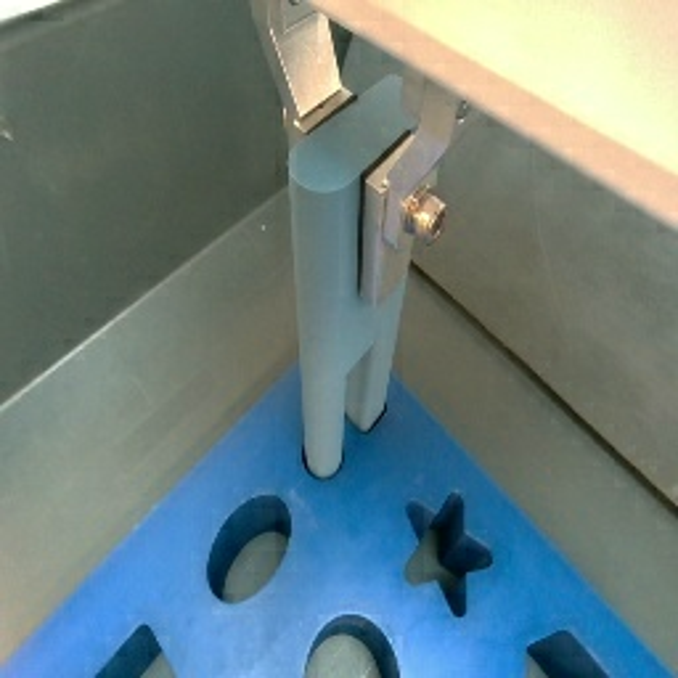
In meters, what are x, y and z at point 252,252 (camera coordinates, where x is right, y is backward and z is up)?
(-0.067, -0.355, 0.055)

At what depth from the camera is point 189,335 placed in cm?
31.4

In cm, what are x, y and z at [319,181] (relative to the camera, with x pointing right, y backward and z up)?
(-0.3, -11.1, 3.2)

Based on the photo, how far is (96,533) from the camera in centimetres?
24.6

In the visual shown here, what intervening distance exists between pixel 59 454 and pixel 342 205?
0.249 meters

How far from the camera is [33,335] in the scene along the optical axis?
278mm

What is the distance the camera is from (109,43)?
0.830 feet

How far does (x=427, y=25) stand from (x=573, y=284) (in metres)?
0.270

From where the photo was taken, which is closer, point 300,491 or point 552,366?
point 300,491

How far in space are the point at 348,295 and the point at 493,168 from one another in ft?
0.762

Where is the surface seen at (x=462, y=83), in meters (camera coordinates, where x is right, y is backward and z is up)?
(0.023, -0.073, 0.034)

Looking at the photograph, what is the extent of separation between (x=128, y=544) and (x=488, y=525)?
0.592 ft

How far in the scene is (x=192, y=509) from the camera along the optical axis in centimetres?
20.7

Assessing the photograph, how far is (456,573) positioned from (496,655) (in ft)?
0.182

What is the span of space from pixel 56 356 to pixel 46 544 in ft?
0.335

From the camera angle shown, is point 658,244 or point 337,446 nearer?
point 337,446

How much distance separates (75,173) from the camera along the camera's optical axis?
264mm

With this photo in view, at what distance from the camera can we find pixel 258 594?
192 millimetres

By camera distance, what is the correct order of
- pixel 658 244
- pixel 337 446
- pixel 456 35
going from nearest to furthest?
pixel 456 35
pixel 337 446
pixel 658 244

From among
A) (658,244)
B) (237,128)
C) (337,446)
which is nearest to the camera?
(337,446)

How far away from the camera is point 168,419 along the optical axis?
28.1 centimetres

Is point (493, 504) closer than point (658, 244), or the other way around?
point (493, 504)

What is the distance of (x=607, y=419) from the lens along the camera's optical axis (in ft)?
0.940
